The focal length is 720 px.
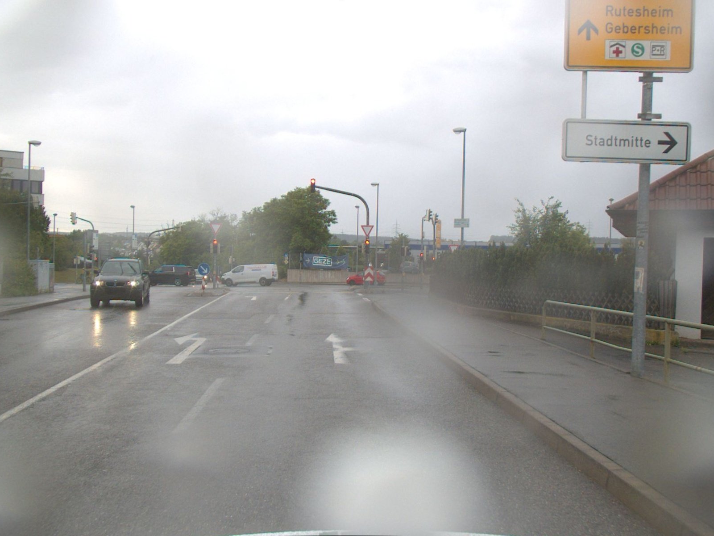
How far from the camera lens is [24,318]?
1937cm

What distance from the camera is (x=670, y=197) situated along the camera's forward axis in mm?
15926

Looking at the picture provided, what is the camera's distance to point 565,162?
9.18 metres

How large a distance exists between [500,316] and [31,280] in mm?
23842

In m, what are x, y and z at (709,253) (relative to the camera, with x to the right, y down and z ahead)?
(7.71, -0.29, 15.97)

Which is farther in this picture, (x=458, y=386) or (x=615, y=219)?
(x=615, y=219)

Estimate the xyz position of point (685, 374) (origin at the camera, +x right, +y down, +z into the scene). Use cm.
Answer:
(453, 140, 1006)

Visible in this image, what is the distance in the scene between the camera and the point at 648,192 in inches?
633

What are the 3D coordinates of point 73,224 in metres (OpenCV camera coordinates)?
(-25.26, -3.71, 63.56)

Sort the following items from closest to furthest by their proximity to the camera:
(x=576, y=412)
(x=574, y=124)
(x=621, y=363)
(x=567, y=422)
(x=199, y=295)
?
(x=567, y=422), (x=576, y=412), (x=574, y=124), (x=621, y=363), (x=199, y=295)

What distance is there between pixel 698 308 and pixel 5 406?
1390 cm

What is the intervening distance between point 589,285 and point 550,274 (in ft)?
4.42

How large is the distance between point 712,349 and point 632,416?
8184 millimetres

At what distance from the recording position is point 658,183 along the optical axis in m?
16.1

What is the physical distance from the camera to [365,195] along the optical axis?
149 ft

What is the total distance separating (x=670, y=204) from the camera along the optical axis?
51.9 ft

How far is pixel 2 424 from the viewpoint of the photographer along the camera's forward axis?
22.4ft

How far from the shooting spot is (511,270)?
60.9 feet

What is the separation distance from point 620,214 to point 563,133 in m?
7.75

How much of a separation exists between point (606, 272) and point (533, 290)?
2.26 m

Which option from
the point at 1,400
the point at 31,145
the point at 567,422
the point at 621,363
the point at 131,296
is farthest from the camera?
the point at 31,145

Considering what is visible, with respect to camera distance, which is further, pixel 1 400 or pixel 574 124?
pixel 574 124

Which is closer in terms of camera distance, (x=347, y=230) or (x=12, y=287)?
(x=12, y=287)
